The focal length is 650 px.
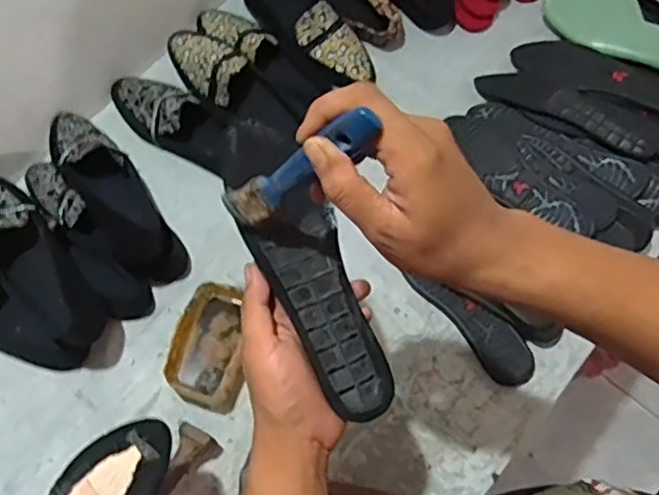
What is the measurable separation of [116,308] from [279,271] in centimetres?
37.9

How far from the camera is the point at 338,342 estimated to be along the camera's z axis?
1.542ft

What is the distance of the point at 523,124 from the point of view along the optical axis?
860 millimetres

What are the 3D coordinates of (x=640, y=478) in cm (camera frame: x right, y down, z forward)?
(65.4, 48.6, 137.9)

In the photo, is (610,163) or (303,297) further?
(610,163)

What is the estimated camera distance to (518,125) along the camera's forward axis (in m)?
0.859

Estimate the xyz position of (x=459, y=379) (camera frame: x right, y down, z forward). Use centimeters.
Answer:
(15.2, 15.5, 76.2)

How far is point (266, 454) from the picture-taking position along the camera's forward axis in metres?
0.423

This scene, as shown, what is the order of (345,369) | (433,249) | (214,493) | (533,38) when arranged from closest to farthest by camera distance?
1. (433,249)
2. (345,369)
3. (214,493)
4. (533,38)

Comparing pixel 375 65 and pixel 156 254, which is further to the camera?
pixel 375 65

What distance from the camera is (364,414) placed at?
18.26 inches

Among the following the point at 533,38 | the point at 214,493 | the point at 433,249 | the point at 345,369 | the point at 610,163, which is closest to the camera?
the point at 433,249

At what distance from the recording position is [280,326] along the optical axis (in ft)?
1.521

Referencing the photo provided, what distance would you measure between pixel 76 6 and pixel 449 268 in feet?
1.987

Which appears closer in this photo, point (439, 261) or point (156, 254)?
point (439, 261)

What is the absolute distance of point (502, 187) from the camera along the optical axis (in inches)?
32.74

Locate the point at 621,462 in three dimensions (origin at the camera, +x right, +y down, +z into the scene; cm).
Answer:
(62.2, 45.9, 139.5)

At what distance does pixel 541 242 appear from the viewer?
1.242 feet

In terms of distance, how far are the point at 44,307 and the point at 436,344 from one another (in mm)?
447

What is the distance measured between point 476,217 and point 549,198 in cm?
48.5

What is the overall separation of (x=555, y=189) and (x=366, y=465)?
0.406m

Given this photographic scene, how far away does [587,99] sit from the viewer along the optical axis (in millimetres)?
878

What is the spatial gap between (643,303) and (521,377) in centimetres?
39.8
